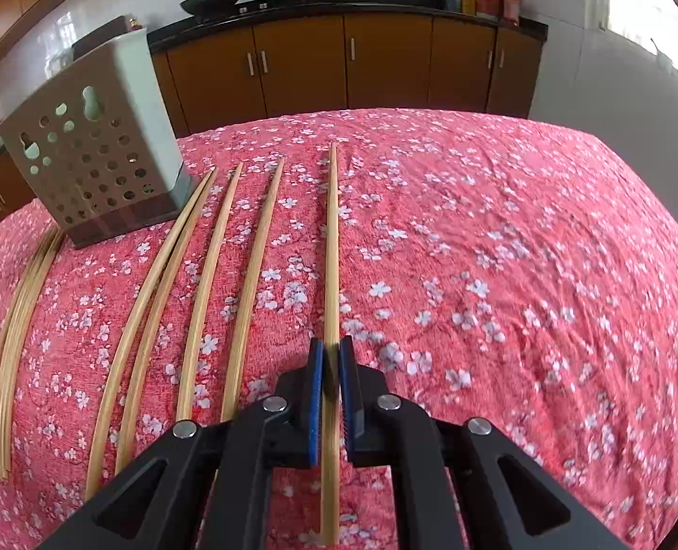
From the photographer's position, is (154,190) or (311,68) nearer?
(154,190)

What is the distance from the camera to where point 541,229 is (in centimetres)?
18.0

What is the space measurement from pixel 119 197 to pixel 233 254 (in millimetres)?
110

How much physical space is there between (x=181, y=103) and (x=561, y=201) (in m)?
1.41

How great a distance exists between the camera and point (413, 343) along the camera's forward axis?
0.13 metres

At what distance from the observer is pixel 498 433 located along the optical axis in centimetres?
5.7

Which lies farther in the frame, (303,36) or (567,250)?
(303,36)

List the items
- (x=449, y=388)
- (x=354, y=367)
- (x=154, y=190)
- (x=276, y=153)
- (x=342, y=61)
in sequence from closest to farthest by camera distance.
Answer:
(x=354, y=367), (x=449, y=388), (x=154, y=190), (x=276, y=153), (x=342, y=61)

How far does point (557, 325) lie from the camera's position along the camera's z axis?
0.13 m

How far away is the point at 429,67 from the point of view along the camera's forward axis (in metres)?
1.10

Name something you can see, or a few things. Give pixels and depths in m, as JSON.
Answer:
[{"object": "table", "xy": [521, 249], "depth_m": 0.167}, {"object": "perforated beige utensil holder", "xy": [94, 151], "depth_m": 0.132}]

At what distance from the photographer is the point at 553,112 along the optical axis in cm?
114.9

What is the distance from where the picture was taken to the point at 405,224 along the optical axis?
0.18 meters

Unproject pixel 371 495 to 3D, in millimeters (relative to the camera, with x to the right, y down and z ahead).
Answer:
(14, 88, 92)

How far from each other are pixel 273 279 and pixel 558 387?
165 mm

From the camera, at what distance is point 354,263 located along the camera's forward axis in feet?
0.54

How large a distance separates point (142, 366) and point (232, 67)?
51.05 inches

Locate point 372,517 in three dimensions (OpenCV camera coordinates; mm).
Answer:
(14, 96, 86)
